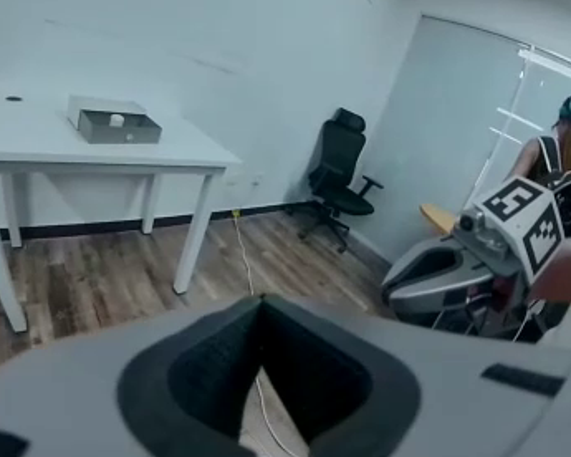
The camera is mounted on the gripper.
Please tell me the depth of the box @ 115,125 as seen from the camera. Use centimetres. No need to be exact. 59 centimetres
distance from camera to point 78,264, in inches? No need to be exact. 40 inches
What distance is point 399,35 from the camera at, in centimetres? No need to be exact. 192 centimetres
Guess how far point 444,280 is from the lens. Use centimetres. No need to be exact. 24 centimetres
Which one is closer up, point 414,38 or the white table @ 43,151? The white table @ 43,151
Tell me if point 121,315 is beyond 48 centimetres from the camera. Yes
